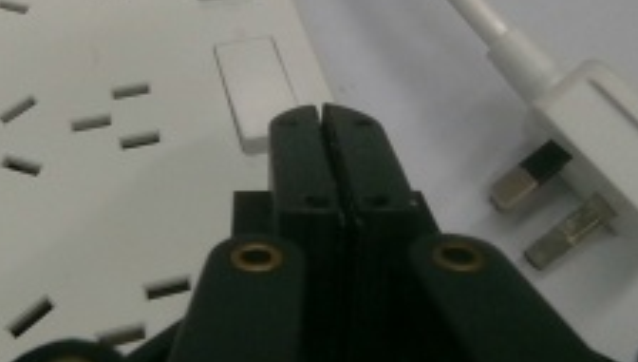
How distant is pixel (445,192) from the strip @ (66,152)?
~8.8 cm
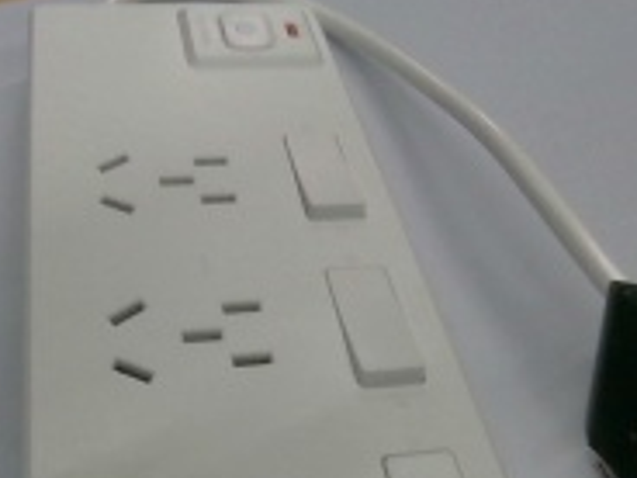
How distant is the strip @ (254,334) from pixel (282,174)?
~4.8 cm
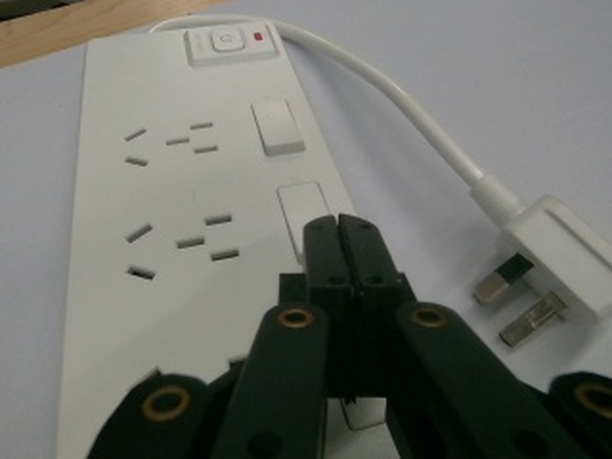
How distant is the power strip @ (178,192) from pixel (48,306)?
~5.7 cm
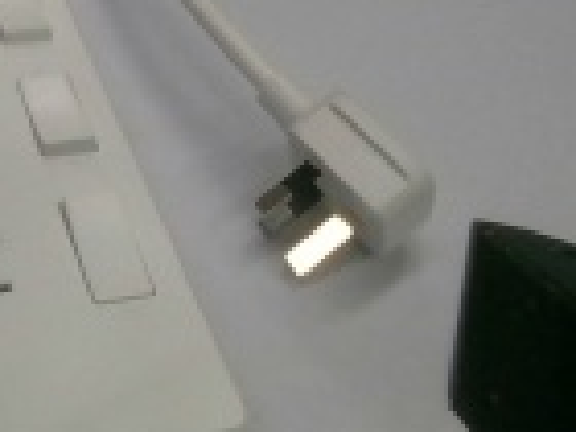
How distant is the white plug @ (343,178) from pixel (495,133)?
~9.2 cm
